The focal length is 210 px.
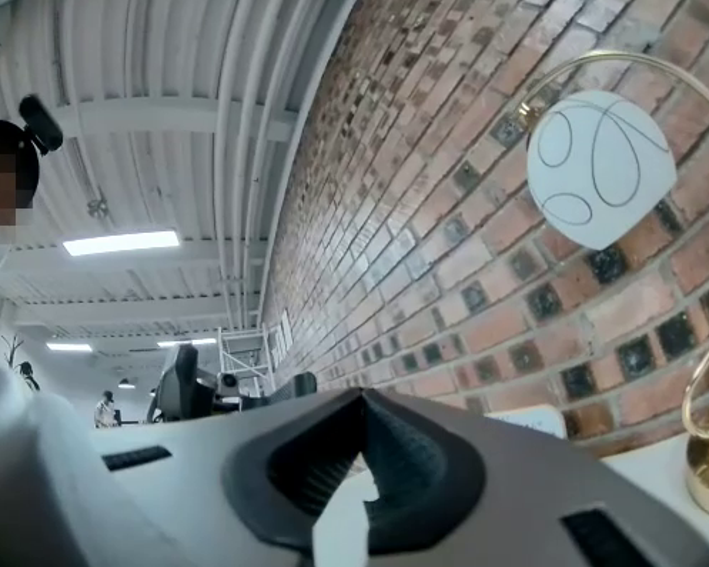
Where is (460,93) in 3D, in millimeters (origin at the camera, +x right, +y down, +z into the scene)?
(201, -366, 302)

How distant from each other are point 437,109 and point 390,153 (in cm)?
16.7

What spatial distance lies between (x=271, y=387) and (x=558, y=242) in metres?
3.00

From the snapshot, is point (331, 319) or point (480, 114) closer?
point (480, 114)

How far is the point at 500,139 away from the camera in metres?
0.26

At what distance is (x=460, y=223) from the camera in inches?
13.92

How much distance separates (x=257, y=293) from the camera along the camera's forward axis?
12.174 ft

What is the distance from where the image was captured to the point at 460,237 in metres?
0.36

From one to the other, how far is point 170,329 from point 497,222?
535.3 centimetres

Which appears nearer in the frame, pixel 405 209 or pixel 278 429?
pixel 278 429

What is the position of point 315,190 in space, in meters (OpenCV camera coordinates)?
(-0.186, -0.441, 0.967)

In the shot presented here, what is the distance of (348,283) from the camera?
0.73 m

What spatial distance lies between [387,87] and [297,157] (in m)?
0.96

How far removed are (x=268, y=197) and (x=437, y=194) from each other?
2.27 m

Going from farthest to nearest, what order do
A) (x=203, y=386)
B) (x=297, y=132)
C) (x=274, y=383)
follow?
(x=274, y=383) → (x=297, y=132) → (x=203, y=386)

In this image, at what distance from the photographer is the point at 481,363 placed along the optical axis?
330 millimetres

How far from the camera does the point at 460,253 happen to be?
0.36 metres

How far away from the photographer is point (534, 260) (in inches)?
9.81

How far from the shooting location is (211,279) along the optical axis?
10.406ft

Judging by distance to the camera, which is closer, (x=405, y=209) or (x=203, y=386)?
(x=203, y=386)

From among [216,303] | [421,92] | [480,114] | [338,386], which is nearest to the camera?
[480,114]

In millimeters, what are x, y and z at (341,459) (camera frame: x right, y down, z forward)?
(-7, 84, 87)

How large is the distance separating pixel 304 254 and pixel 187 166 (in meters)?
1.63
